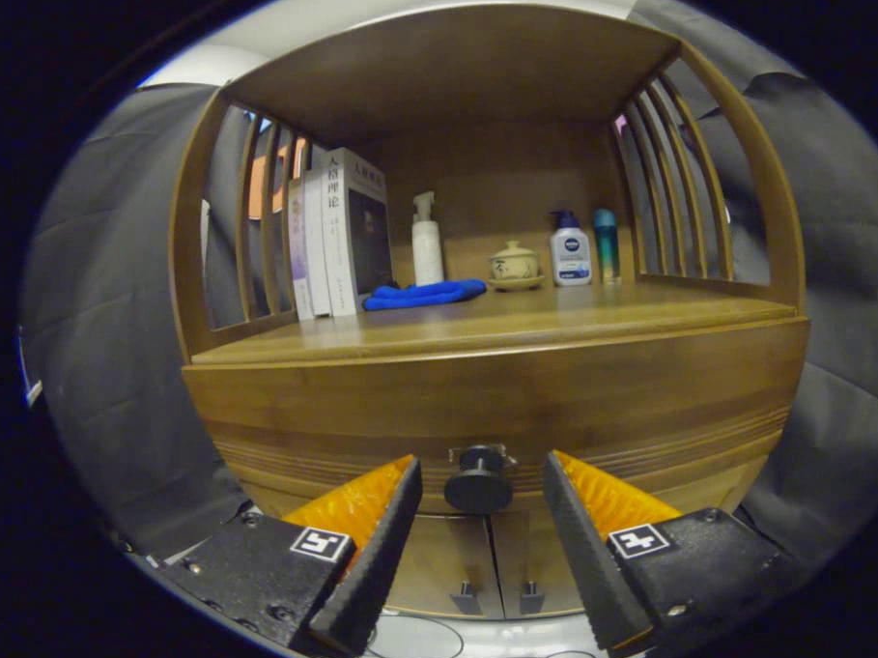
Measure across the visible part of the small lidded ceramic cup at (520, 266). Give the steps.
Real size ≈ 7.0 cm
Edge pixels: (490, 266), (539, 266)
Size in the image = 539 - 490 = 49 px
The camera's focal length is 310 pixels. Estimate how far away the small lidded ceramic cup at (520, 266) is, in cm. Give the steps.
Distance from the camera = focal length * real size / size in the image = 310 * 7.0 / 49 = 44.3 cm
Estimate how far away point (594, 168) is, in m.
0.444
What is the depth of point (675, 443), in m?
0.170
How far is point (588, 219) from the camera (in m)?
0.468
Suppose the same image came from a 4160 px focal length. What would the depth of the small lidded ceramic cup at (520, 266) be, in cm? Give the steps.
Distance from the camera = focal length * real size / size in the image = 4160 * 7.0 / 49 = 594.3 cm
